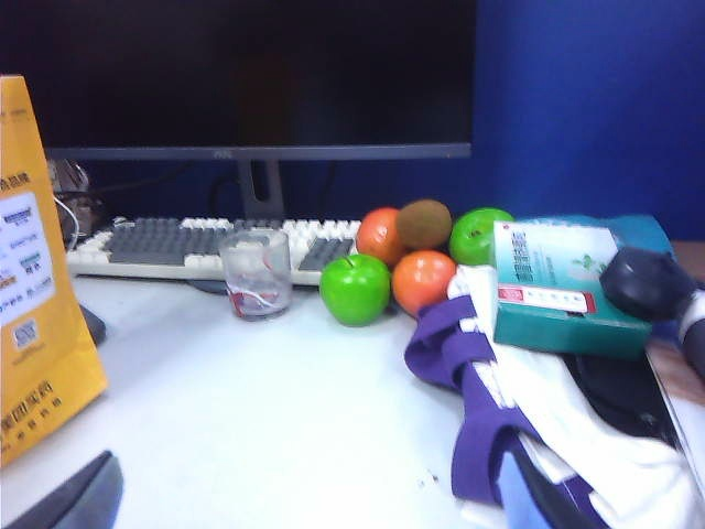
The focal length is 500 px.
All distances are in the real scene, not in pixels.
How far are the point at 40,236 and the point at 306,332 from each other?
0.272m

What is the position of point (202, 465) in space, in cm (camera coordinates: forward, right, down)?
(38.2, -11.9, 15.4)

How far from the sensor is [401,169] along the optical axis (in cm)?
73.2

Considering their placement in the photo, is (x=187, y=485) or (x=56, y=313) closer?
(x=187, y=485)

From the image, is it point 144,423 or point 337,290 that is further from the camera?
point 337,290

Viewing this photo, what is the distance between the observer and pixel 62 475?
0.379 m

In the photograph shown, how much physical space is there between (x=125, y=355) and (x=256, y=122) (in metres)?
0.309

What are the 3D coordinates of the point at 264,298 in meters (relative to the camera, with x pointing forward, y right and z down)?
(0.575, -0.108, 0.041)

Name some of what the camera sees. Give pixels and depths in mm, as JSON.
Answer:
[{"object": "bag", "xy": [33, 274], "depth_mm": 383}]

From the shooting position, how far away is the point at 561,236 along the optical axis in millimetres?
474

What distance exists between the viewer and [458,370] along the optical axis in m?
0.403

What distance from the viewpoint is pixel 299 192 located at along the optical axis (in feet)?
2.566

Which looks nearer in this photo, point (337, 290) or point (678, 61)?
point (337, 290)

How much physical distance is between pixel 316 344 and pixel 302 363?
37mm

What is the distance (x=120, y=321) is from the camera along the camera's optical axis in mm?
606

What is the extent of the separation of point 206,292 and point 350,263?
0.227m

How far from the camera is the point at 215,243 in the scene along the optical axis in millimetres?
714

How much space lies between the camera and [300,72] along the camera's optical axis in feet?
1.916
